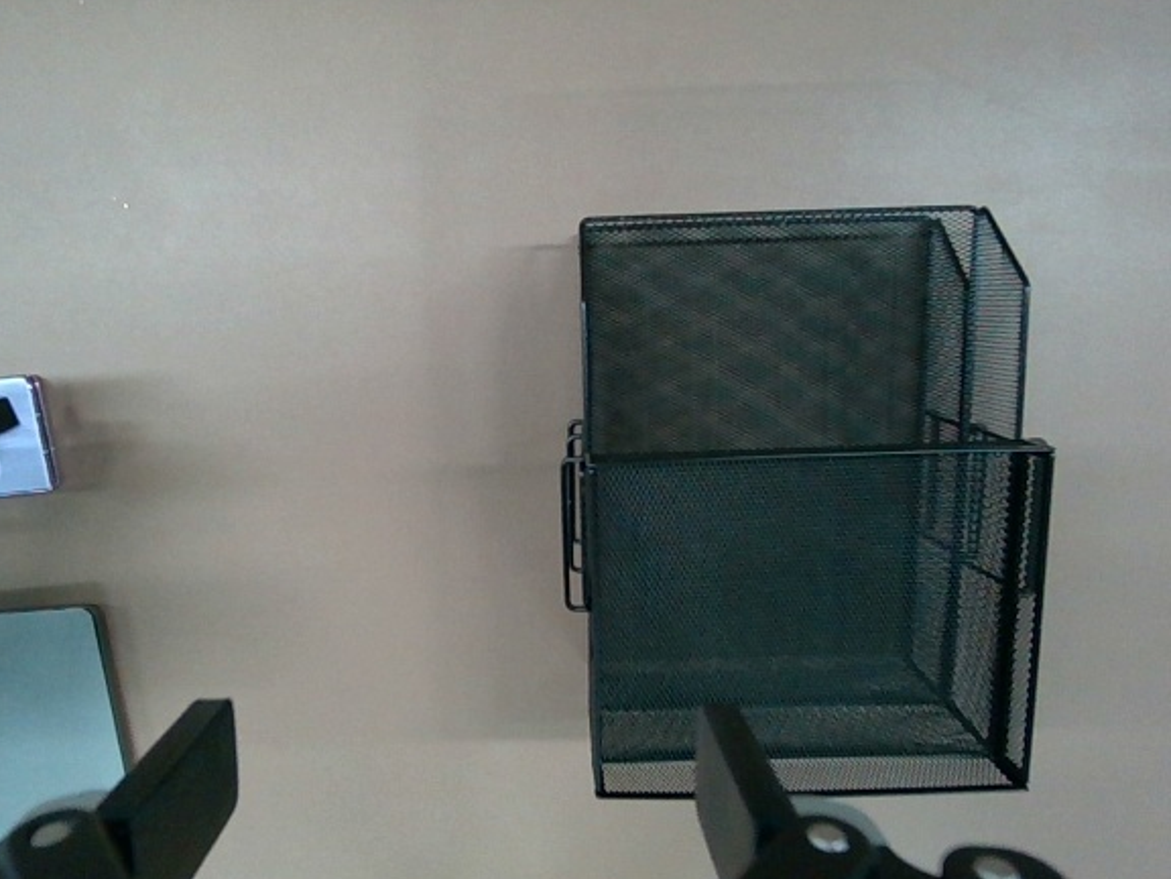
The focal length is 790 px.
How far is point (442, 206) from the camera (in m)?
0.547
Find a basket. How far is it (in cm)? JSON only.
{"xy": [808, 485], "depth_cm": 56.7}
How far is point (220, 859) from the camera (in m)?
0.640
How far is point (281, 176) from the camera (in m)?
0.547
